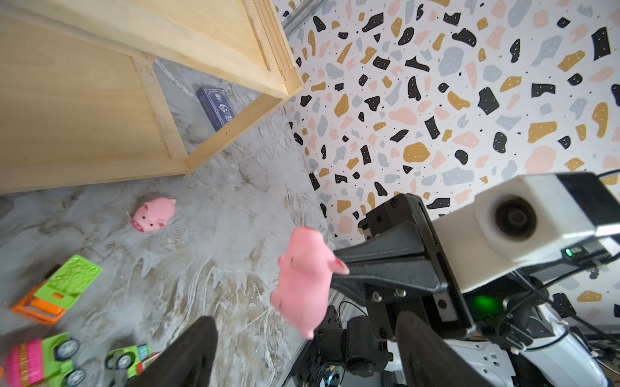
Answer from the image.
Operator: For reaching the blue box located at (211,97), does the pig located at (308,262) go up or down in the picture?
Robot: Up
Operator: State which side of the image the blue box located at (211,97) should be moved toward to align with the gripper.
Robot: Right
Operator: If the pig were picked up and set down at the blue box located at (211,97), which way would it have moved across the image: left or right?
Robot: Left
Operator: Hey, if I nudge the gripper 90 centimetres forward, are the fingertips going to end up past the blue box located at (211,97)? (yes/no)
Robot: Yes
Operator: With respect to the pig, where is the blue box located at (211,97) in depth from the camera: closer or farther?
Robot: Farther
